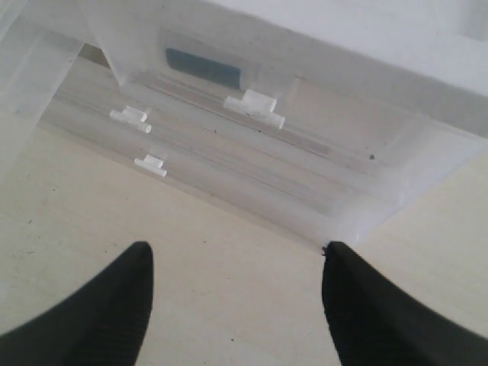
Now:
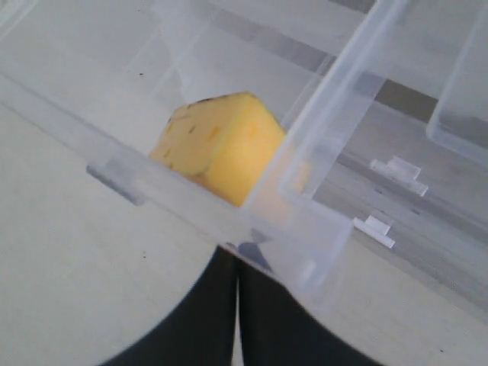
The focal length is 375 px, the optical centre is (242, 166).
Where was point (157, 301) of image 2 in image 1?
out of view
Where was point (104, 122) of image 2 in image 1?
out of view
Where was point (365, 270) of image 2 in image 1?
[151, 197]
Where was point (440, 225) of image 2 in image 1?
[177, 153]
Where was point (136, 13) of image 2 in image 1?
out of view
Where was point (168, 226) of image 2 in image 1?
out of view
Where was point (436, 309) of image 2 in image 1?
[200, 217]
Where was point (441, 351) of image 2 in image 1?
[203, 245]
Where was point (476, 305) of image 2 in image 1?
[228, 208]
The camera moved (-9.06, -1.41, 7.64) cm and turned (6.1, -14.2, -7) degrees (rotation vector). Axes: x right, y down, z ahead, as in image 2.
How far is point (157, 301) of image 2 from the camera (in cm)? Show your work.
Match in image 1: out of view, so can't triangulate
Depth by eye ≈ 28.6 cm
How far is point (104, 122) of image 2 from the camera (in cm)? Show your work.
Match in image 1: out of view, so can't triangulate
Depth by eye ≈ 38.3 cm
